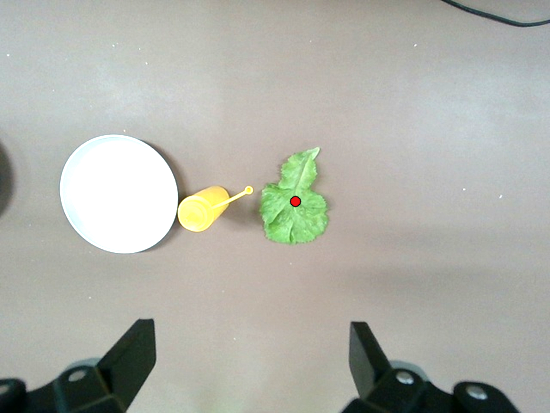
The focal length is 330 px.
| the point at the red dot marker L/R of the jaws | Right. |
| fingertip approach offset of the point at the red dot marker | 395 mm. |
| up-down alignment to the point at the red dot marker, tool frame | Up by 26 mm. |
